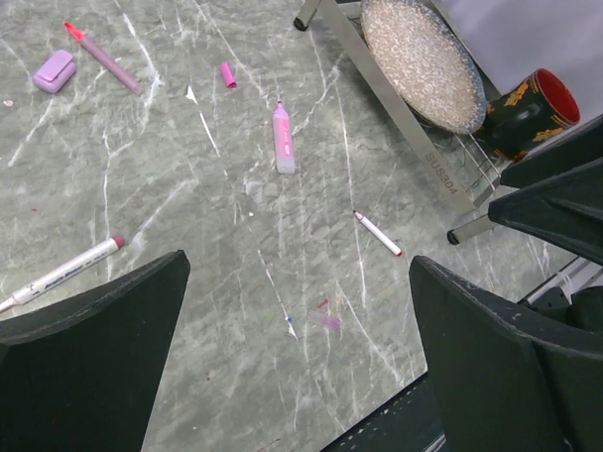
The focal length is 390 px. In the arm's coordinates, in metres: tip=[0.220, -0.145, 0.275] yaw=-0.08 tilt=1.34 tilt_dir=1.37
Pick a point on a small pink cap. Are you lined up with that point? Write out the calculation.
Small pink cap: pixel (229, 79)
Spot straight below the gripper: (182, 337)
Offset right in the picture ≈ 0.009 m
Offset up in the picture ≈ 0.310 m
Picture right, in the arm's axes = (cos(yaw), sin(yaw)) = (cos(-0.08), sin(-0.08)) = (0.997, -0.080)
Picture up, in the arm's axes = (-sin(yaw), cos(yaw)) = (0.080, 0.997)
Move = offset right * picture right + offset up * picture up = 0.009 * (0.997, -0.080) + 0.310 * (0.080, 0.997) = (0.034, 0.308) m
New position = tip + move = (0.220, -0.145) + (0.034, 0.308) = (0.254, 0.163) m
Distance to move = sqrt(0.034^2 + 0.308^2) = 0.310 m
Lined up (within 0.02 m)? 0.310 >= 0.02, so no
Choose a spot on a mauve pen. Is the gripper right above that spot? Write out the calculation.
Mauve pen: pixel (108, 62)
Spot straight below the gripper: (182, 337)
Offset right in the picture ≈ -0.123 m
Offset up in the picture ≈ 0.278 m
Picture right, in the arm's axes = (cos(yaw), sin(yaw)) = (cos(-0.08), sin(-0.08)) = (0.997, -0.080)
Picture up, in the arm's axes = (-sin(yaw), cos(yaw)) = (0.080, 0.997)
Move = offset right * picture right + offset up * picture up = -0.123 * (0.997, -0.080) + 0.278 * (0.080, 0.997) = (-0.100, 0.287) m
New position = tip + move = (0.220, -0.145) + (-0.100, 0.287) = (0.120, 0.142) m
Distance to move = sqrt((-0.100)^2 + 0.287^2) = 0.304 m
Lined up (within 0.02 m)? 0.304 >= 0.02, so no
